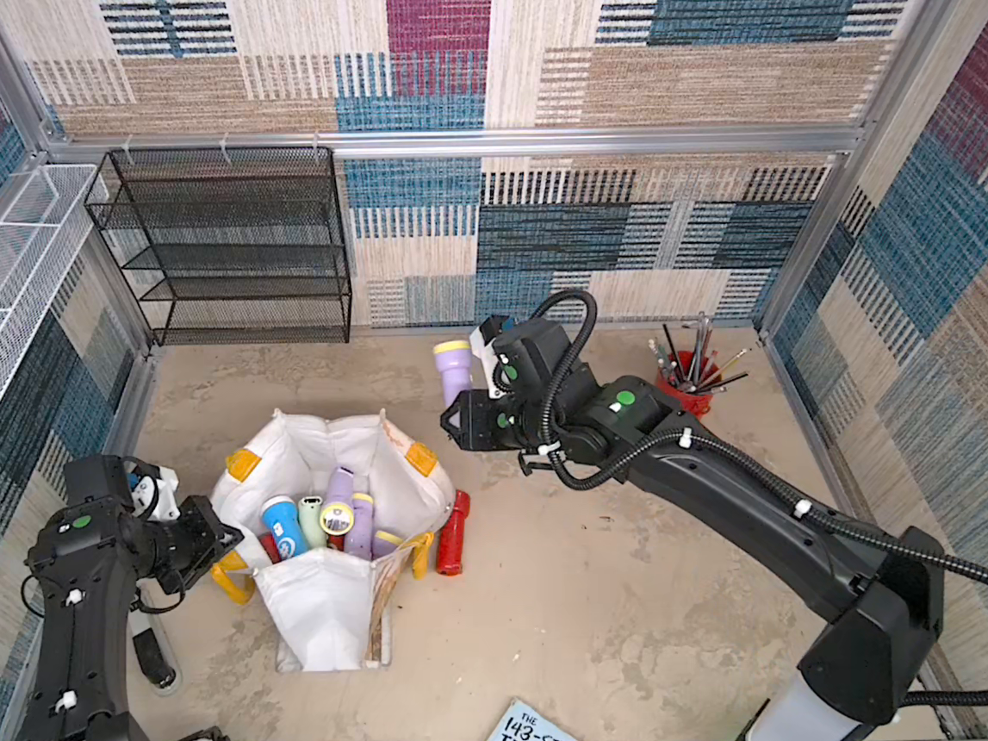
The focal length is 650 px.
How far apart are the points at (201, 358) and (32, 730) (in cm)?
85.6
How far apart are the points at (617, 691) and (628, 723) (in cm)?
3.8
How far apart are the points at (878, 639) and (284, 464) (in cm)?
65.9
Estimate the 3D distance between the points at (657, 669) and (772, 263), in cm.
74.7
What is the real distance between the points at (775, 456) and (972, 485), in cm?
27.1
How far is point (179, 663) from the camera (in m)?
0.853
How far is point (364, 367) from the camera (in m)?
1.187
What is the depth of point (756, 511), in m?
0.484
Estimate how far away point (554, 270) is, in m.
1.179
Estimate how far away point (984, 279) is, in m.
0.777
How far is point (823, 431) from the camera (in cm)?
111.9
